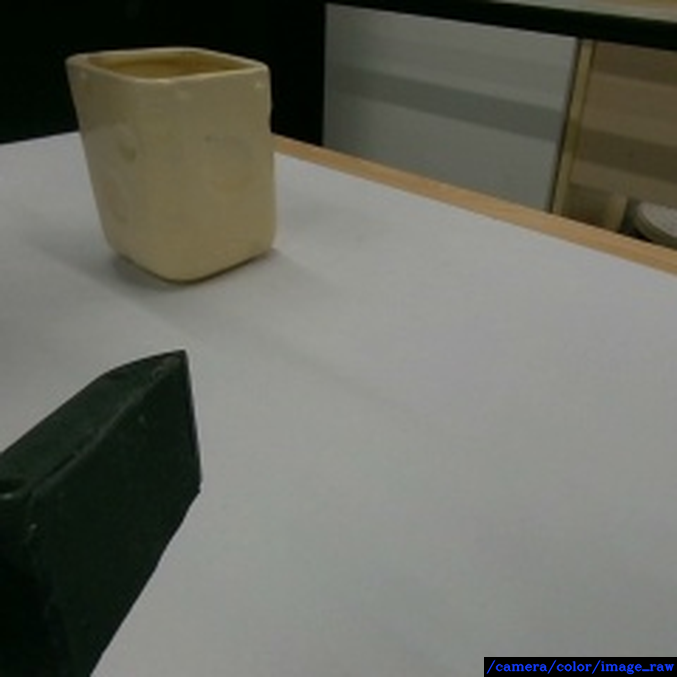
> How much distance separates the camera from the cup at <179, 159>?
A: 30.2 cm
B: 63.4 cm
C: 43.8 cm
A
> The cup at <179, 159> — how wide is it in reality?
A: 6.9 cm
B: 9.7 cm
B
